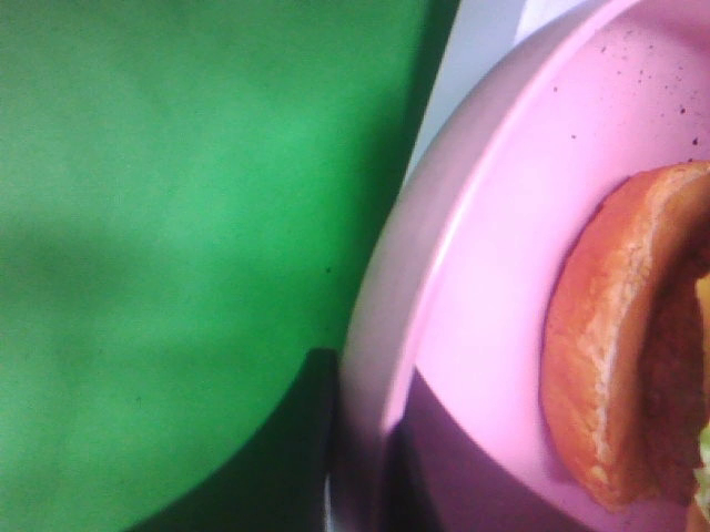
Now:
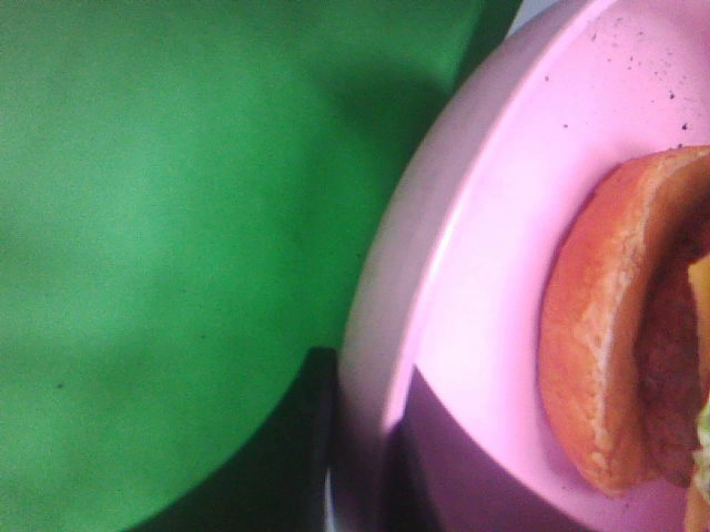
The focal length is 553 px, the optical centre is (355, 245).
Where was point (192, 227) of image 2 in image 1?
[86, 305]
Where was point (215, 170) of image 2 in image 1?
[102, 231]
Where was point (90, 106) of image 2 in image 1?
out of view
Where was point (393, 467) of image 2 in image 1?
on the gripper
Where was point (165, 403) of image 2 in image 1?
[103, 509]
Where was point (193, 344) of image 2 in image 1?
[123, 436]
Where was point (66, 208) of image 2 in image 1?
out of view
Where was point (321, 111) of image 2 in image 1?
[236, 130]
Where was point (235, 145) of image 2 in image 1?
[124, 196]
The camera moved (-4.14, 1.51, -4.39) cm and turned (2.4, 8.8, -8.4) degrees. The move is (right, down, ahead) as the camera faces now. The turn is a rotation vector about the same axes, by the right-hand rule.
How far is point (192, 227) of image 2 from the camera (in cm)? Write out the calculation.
Same point in image 1: (86, 305)
Lens distortion: small
With the camera's turn undone = (86, 305) rotated by (-2.4, -8.8, 8.4) degrees = (-38, 285)
Shift in x = -38 − 192 = -230 px
Pixels from centre = -38 − 355 = -393 px
Depth = (focal length × move right − pixels from centre × move ahead) / shift = (553 × (-4.14) − (-393) × (-4.39)) / (-230) = (-2289.42 − 1725.27) / (-230) = -4014.69 / (-230) = 17.5 cm
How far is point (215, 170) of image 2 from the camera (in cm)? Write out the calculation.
Same point in image 1: (102, 231)
Lens distortion: small
With the camera's turn undone = (102, 231) rotated by (-2.4, -8.8, 8.4) degrees = (-5, 207)
Shift in x = -5 − 215 = -220 px
Pixels from centre = -5 − 355 = -360 px
Depth = (focal length × move right − pixels from centre × move ahead) / shift = (553 × (-4.14) − (-360) × (-4.39)) / (-220) = (-2289.42 − 1580.4) / (-220) = -3869.82 / (-220) = 17.6 cm
